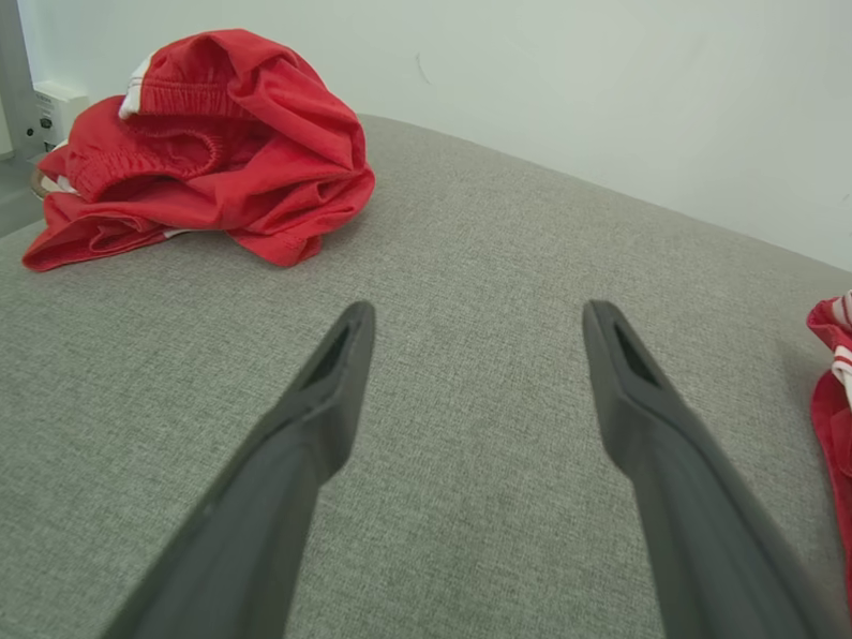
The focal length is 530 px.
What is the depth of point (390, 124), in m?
0.501
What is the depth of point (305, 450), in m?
0.076
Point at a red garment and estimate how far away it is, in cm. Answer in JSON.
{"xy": [222, 150], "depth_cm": 27.9}
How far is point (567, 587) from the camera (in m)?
0.177
